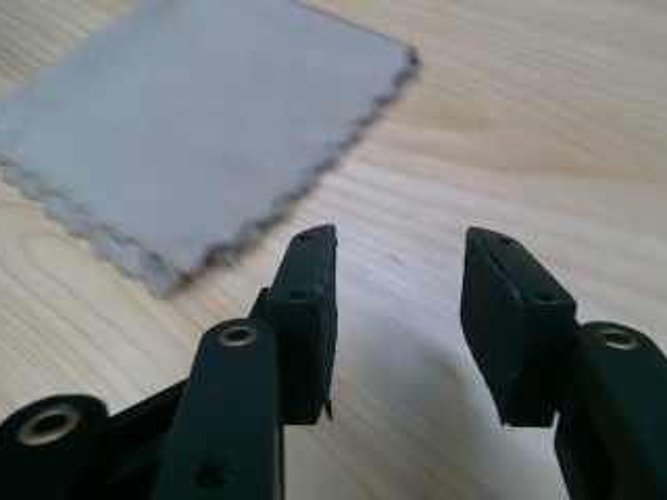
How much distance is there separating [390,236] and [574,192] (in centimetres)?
6.2

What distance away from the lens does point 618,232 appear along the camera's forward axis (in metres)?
0.133

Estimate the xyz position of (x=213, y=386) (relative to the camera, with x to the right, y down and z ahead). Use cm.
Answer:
(-1.6, 1.8, 6.2)

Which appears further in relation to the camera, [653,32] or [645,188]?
[653,32]

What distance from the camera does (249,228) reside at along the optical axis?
0.147 meters

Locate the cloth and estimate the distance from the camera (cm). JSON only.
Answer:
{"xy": [192, 126], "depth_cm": 17.6}

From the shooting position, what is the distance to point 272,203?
0.151 meters

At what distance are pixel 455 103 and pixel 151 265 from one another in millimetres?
122

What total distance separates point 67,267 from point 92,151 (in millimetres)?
50

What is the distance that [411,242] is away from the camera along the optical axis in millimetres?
139

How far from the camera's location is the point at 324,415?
0.117 metres

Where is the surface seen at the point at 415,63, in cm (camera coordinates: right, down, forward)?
(3.4, -7.7, 18.4)

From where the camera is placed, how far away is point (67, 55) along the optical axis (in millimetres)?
211

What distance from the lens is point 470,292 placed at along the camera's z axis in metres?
0.089

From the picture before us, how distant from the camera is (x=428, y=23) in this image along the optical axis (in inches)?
7.83

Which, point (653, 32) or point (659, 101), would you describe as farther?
point (653, 32)

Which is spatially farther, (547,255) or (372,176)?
(372,176)

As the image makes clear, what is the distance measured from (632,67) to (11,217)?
23.7 centimetres
